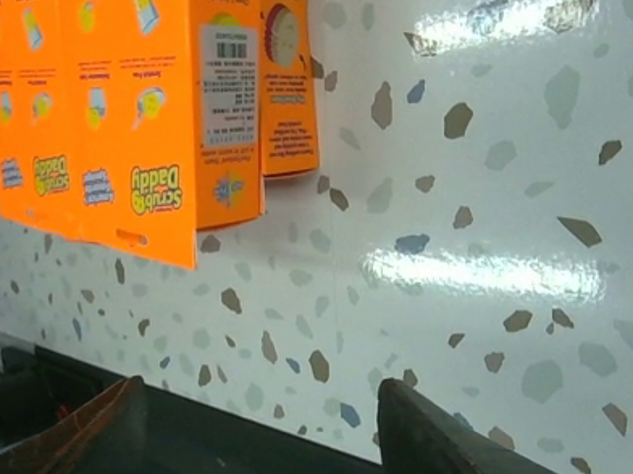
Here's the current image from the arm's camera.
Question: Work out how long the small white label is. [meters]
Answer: 0.048 meters

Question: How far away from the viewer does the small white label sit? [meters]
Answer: 0.264 meters

